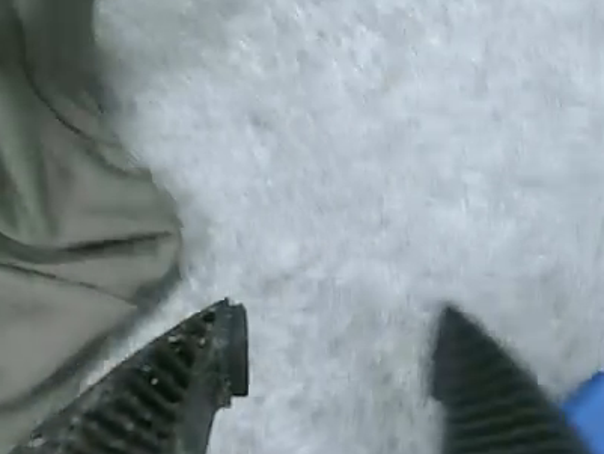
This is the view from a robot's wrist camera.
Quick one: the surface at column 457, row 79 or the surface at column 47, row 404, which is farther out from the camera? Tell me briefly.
The surface at column 457, row 79.
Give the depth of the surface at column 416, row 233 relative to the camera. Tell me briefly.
Roughly 229 millimetres from the viewpoint.
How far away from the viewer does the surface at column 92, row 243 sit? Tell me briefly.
About 200 millimetres.
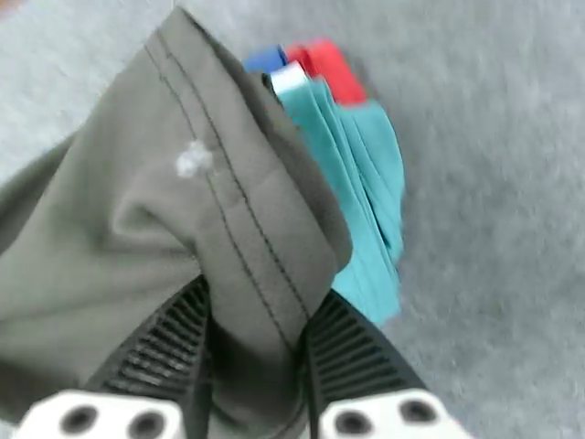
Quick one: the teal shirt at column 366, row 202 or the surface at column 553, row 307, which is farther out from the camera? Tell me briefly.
The surface at column 553, row 307.
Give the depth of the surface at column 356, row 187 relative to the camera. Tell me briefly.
Roughly 202 millimetres from the viewpoint.
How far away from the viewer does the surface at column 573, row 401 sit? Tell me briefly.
About 251 millimetres.
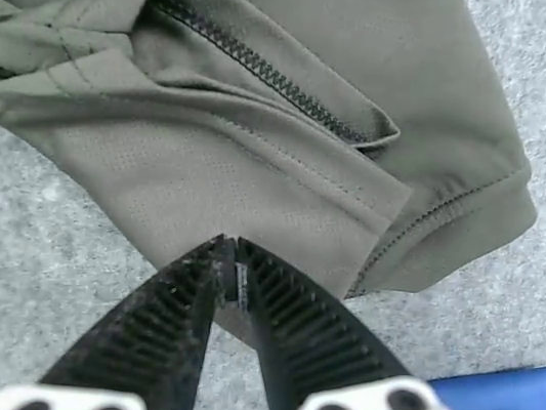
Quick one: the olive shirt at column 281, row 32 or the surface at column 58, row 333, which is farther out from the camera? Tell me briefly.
The surface at column 58, row 333.
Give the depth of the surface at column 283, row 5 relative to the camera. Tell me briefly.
Roughly 140 millimetres from the viewpoint.
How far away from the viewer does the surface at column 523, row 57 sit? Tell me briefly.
About 167 millimetres.
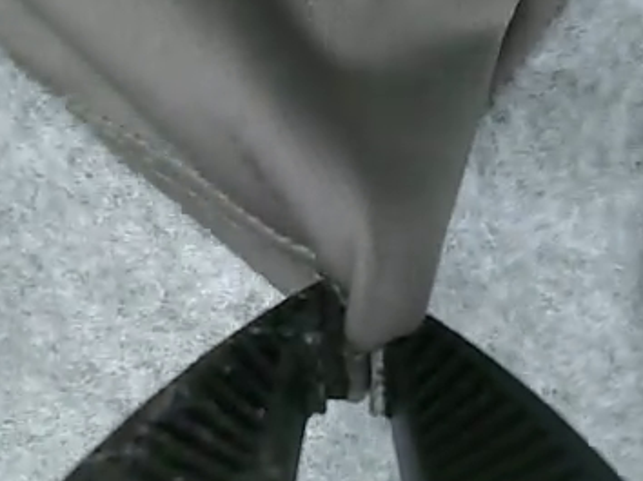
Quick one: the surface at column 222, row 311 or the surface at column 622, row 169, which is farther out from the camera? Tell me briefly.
The surface at column 222, row 311.
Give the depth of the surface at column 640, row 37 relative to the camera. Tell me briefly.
Roughly 172 millimetres from the viewpoint.
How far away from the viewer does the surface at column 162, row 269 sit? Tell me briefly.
About 218 millimetres.
